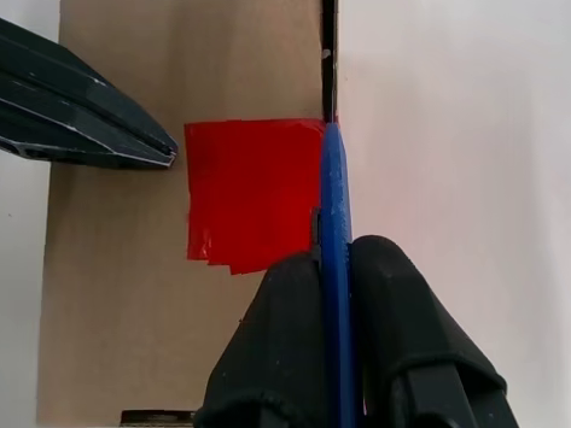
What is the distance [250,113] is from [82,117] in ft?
0.149

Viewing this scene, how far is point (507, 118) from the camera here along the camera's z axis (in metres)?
0.201

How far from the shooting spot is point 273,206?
0.135m

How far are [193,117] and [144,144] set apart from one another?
0.061 ft

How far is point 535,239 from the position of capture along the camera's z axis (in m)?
0.190

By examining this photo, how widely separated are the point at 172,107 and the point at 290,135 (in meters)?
0.037

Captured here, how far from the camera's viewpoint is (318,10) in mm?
147

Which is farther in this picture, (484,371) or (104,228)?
(104,228)

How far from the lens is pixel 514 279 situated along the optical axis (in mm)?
188

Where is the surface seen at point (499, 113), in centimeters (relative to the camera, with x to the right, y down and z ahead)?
(9.3, -4.4, 20.2)

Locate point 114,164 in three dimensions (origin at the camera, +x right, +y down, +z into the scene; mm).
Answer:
(-48, -14, 137)

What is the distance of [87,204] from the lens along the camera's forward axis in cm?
14.1

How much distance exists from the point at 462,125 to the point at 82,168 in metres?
0.152

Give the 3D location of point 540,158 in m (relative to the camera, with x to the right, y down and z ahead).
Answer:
(0.108, -0.024, 0.195)

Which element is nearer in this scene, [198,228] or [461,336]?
[461,336]

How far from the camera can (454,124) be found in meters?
0.204

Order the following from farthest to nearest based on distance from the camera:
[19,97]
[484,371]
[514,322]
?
[514,322]
[19,97]
[484,371]

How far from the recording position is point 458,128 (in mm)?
203

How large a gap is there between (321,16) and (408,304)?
0.112m

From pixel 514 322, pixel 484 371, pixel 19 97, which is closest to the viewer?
pixel 484 371

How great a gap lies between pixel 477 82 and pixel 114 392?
0.186 m

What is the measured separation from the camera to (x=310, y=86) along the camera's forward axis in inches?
5.56

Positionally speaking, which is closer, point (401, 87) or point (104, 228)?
point (104, 228)
